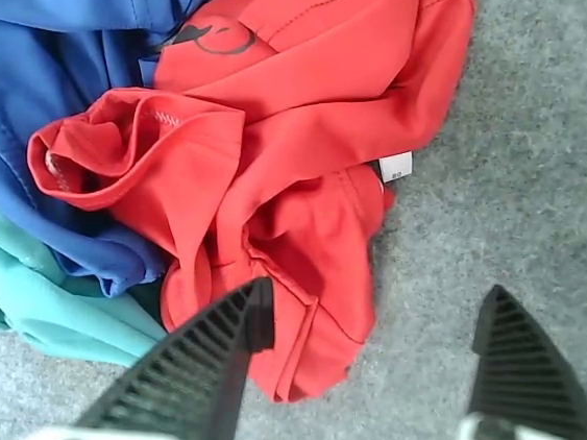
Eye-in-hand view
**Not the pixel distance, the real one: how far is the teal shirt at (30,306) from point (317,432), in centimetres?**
15.5 cm

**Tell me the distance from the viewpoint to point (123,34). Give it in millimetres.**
221 mm

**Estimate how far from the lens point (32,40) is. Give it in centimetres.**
19.3 cm

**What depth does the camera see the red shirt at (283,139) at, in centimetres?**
18.6 cm

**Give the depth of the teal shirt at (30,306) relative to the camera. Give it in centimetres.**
17.6 cm

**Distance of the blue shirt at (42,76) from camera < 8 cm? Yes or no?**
No

